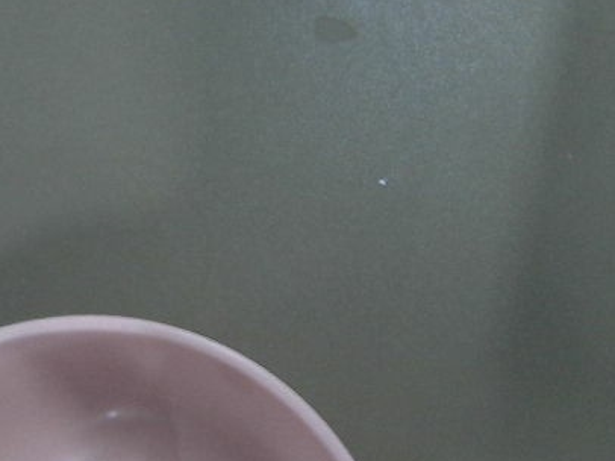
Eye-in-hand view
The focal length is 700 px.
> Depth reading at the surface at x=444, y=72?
Approx. 216 mm
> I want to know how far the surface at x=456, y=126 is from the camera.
Approx. 215 mm
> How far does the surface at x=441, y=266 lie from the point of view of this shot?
Approx. 209 mm
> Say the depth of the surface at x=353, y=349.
Approx. 206 mm
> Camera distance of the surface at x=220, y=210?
Approx. 209 mm
